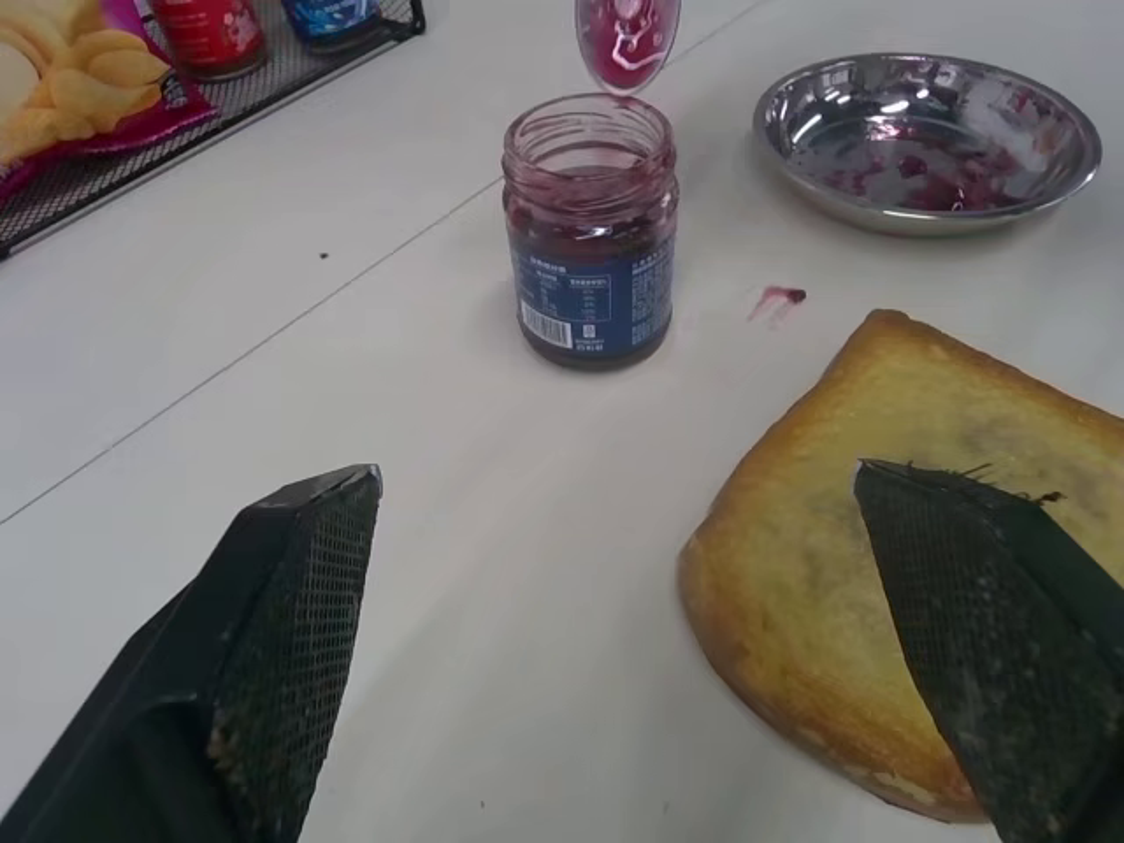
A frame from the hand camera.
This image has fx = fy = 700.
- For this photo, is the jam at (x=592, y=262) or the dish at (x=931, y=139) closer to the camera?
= jam
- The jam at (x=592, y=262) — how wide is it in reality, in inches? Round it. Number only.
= 2
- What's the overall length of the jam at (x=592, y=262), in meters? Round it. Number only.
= 0.09
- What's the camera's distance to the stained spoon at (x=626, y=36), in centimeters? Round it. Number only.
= 21
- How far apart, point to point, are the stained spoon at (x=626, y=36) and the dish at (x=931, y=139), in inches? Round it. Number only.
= 8
